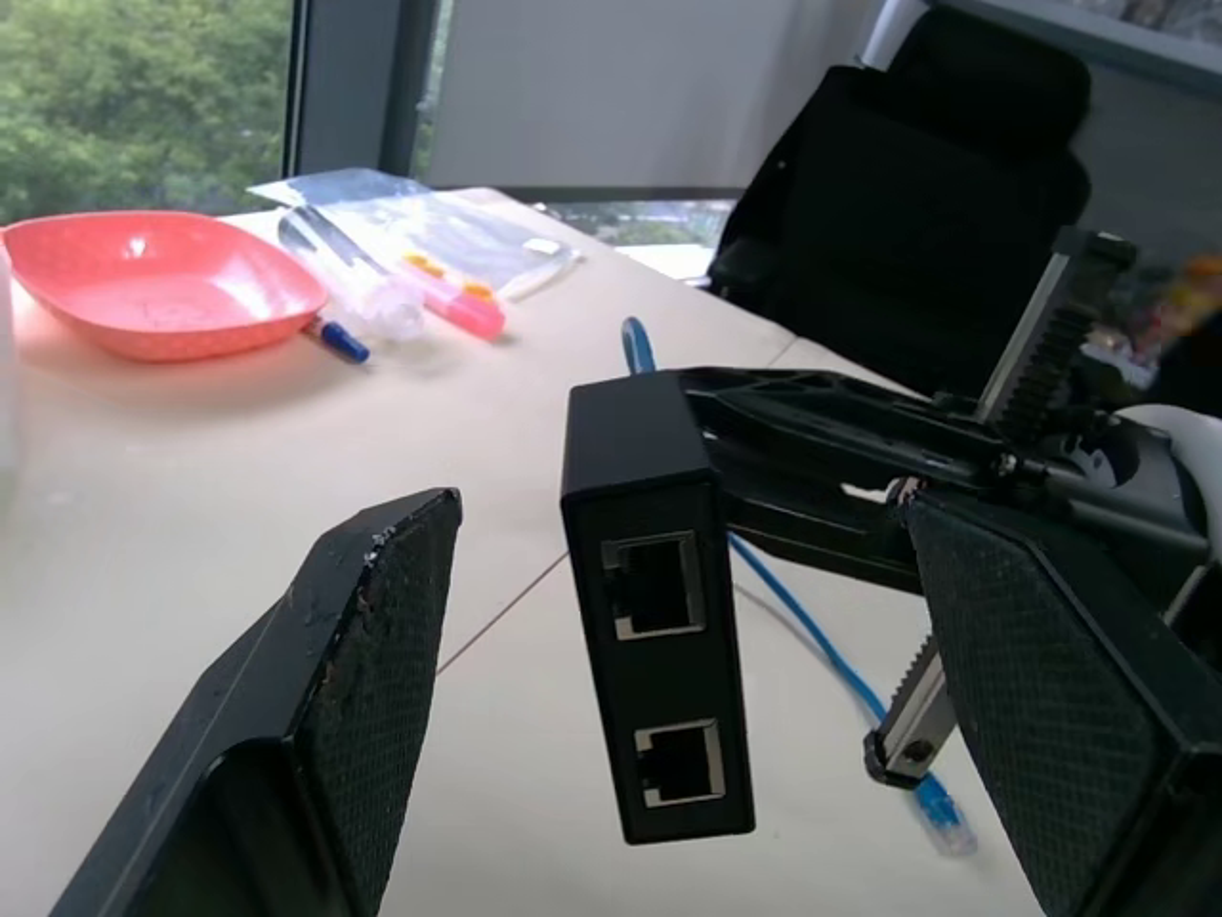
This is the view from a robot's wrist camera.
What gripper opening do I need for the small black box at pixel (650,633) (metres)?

0.019 m.

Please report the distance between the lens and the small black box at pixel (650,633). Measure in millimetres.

98 mm.

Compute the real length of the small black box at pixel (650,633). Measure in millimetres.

66 mm.

